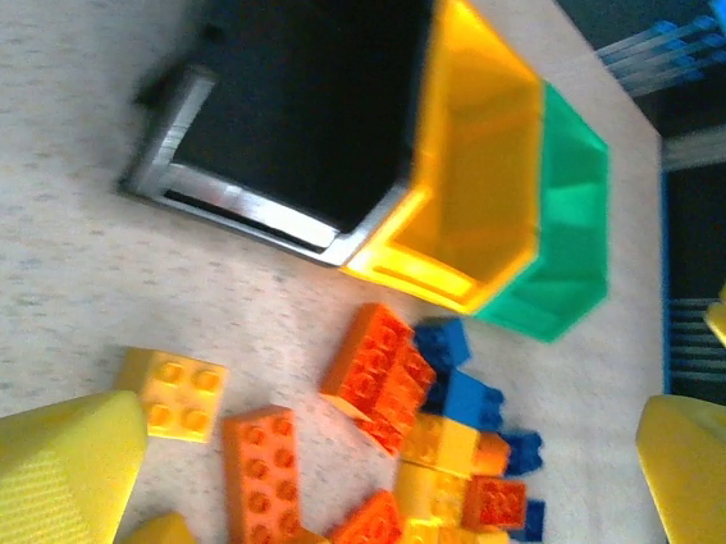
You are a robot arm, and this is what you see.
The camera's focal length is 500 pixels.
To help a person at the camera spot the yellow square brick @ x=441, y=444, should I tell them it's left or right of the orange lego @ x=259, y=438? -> right
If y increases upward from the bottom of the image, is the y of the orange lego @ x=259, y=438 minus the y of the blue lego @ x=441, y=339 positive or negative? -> negative
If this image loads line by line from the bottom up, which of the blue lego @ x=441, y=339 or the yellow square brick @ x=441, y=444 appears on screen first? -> the yellow square brick
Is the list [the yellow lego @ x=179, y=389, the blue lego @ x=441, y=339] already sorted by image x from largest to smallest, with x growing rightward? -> no
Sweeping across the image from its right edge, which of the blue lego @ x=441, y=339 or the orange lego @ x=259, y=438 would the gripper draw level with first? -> the blue lego
